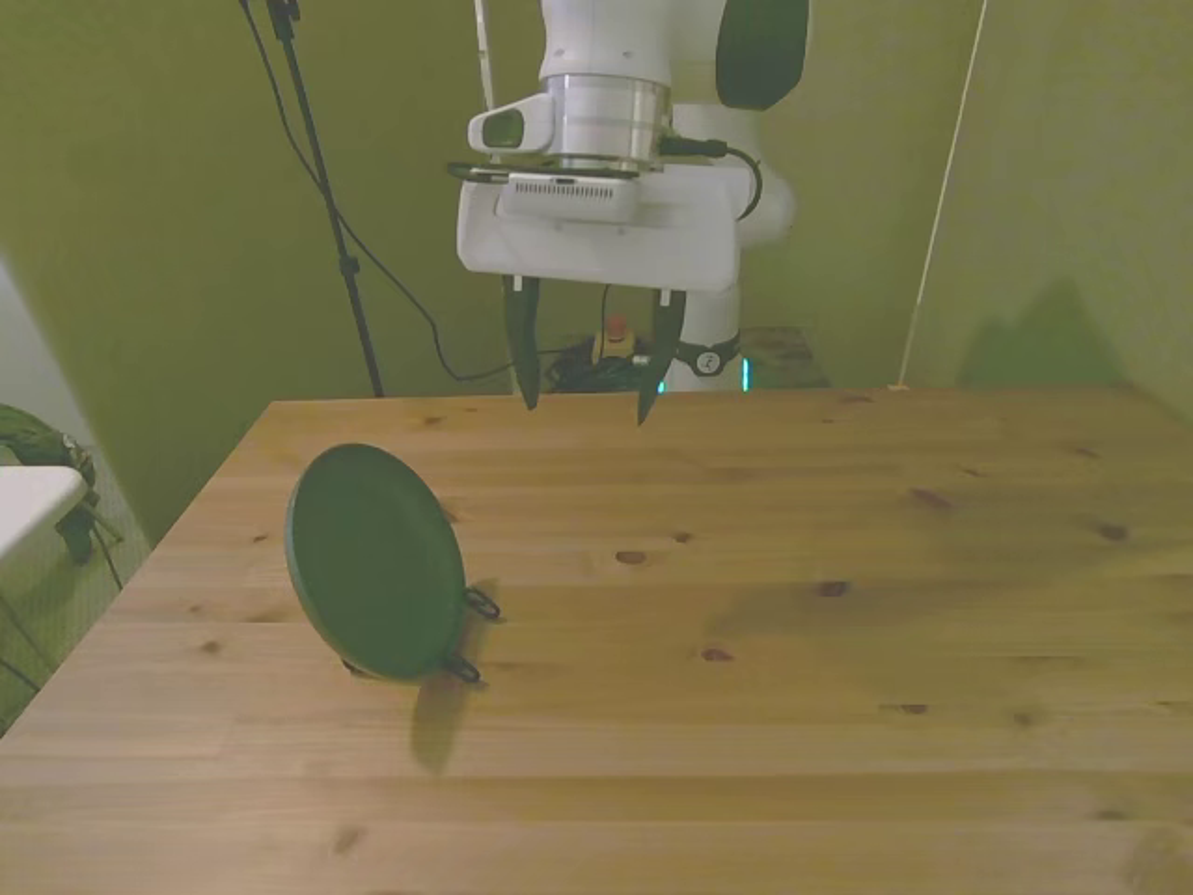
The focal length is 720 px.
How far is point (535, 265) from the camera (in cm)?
50.5
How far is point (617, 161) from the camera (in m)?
0.462
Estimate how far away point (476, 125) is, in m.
0.476
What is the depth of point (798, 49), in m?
0.495
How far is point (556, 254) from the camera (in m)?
0.498
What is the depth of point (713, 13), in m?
0.484
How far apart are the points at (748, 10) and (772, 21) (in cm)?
1.8
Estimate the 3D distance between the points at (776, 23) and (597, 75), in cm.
13.1
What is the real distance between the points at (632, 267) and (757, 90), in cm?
15.8
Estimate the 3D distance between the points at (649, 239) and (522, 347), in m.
0.123
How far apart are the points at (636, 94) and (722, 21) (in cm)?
10.0
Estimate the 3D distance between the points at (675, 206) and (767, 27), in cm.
13.5
